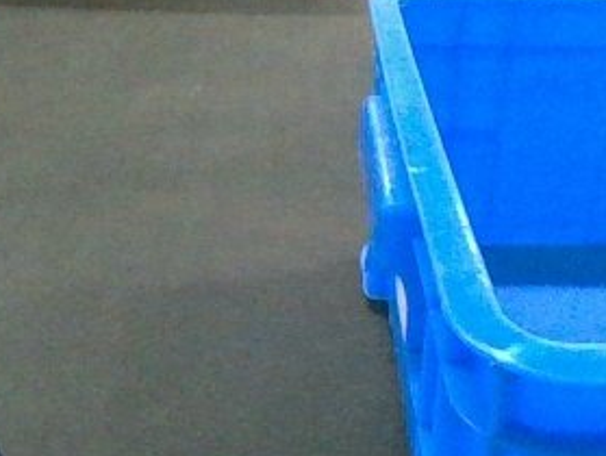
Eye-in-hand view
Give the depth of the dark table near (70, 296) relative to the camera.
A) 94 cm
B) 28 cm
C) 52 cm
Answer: C
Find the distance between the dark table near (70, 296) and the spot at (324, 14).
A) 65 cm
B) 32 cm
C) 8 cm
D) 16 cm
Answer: A
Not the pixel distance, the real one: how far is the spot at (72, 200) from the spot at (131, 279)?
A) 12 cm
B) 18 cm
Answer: A
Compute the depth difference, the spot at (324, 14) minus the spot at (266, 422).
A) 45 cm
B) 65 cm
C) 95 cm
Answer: B
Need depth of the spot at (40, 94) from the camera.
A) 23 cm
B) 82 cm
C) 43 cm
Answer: B
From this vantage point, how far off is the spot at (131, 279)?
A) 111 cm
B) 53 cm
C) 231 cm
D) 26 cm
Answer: B
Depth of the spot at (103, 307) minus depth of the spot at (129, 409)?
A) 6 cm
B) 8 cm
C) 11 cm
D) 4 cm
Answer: B
